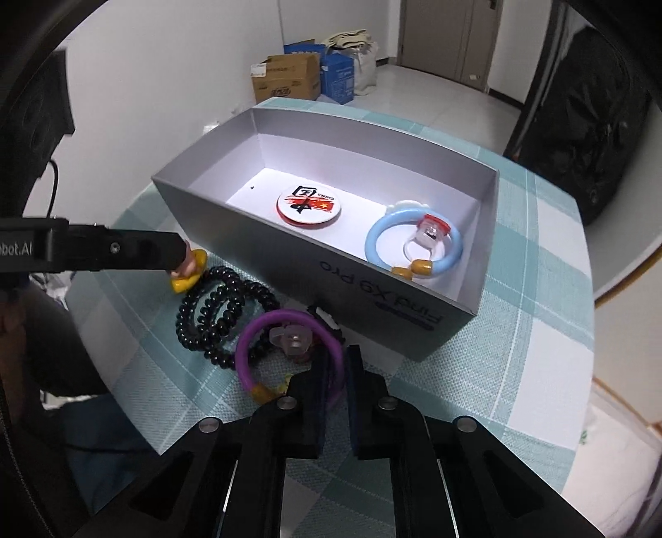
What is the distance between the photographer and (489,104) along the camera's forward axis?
51.36 inches

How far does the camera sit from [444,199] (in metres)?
0.144

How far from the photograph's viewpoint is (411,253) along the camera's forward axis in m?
0.155

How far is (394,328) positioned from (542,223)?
0.632 ft

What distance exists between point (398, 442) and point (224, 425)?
0.053 metres

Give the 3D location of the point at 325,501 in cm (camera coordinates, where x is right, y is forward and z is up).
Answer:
(-0.5, 9.0, -10.2)

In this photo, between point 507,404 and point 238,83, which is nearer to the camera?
point 507,404

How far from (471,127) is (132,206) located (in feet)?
4.940

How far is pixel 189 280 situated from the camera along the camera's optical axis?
0.125 m

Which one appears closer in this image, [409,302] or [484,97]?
[409,302]

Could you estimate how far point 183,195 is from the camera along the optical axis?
0.359 feet

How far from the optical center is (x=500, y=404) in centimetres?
10.8

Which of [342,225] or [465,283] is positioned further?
[342,225]

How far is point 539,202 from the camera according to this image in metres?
0.186

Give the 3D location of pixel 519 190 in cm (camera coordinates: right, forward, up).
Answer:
(18.1, 19.3, 9.5)

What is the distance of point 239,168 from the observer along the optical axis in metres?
0.179

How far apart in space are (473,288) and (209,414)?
13.7 cm

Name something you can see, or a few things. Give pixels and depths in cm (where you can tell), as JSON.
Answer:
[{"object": "light blue bangle", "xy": [380, 239]}, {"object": "black bead bracelet", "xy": [214, 306]}, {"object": "purple bangle", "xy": [256, 331]}, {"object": "round red-and-white badge", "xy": [308, 202], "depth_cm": 16.0}, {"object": "grey box", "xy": [413, 314], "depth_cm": 8.7}]
